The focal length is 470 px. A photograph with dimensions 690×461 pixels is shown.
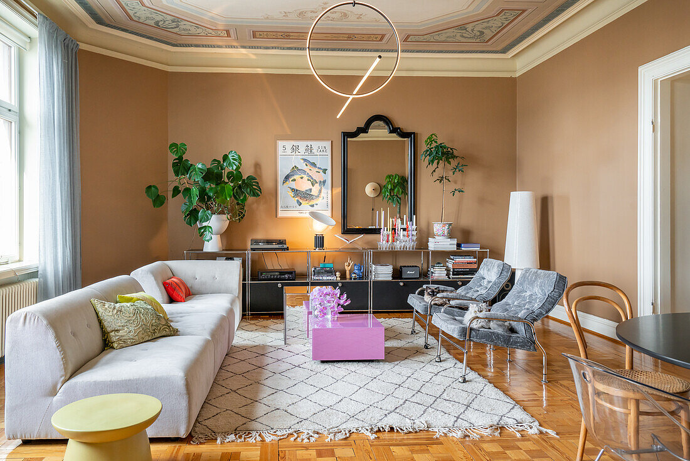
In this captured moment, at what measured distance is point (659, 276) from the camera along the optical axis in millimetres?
4129

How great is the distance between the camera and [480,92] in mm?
6531

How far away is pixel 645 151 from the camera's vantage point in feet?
13.9

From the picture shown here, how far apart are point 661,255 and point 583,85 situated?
6.84 ft

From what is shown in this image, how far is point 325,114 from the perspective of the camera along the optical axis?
251 inches

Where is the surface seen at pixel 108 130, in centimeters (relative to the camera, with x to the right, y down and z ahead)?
(-282, -118, 555)

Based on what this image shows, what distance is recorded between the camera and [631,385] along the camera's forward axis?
1.45m

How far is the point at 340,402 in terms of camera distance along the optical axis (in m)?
3.07

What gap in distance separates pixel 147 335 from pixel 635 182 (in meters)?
4.40

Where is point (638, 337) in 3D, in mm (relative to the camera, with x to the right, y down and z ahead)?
(1148, 419, 1826)

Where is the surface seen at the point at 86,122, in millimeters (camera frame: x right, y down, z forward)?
(-2945, -1231, 5309)

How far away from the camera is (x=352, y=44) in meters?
5.94

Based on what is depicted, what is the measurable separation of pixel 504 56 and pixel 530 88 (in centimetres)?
61

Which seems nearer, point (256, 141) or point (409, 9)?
point (409, 9)

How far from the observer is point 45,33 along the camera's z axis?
14.3 feet

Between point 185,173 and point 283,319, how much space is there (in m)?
2.14

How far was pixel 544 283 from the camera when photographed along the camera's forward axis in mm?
3805

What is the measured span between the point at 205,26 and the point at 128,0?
0.88m

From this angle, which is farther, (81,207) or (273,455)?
(81,207)

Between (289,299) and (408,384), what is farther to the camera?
(289,299)

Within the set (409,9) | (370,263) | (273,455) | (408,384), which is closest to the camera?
(273,455)

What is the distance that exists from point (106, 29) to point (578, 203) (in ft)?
18.9

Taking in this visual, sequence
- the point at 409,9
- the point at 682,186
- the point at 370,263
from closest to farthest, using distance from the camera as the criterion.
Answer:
the point at 682,186 < the point at 409,9 < the point at 370,263
